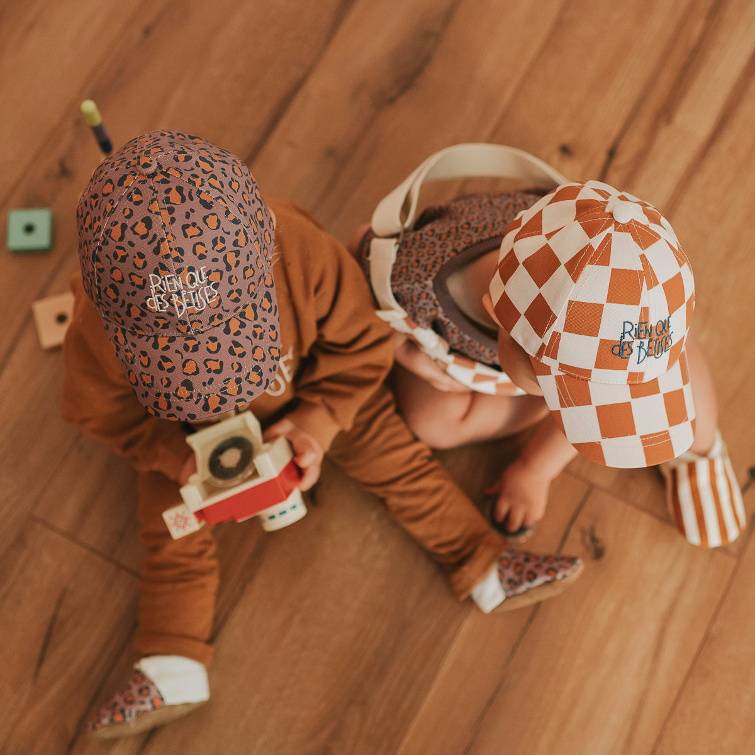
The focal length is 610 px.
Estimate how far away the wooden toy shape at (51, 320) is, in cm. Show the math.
Endpoints: (53, 295), (53, 347)
True span ~ 7.6 cm
Span in the image = 347 - 295 = 52 px
Depth = focal length * true span / span in the image = 610 * 7.6 / 52 = 89.2 cm
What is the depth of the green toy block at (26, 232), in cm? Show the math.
Endpoints: (6, 229), (52, 229)
True span ~ 6.7 cm
Span in the image = 52 - 6 = 46 px
Depth = focal length * true span / span in the image = 610 * 6.7 / 46 = 88.8 cm
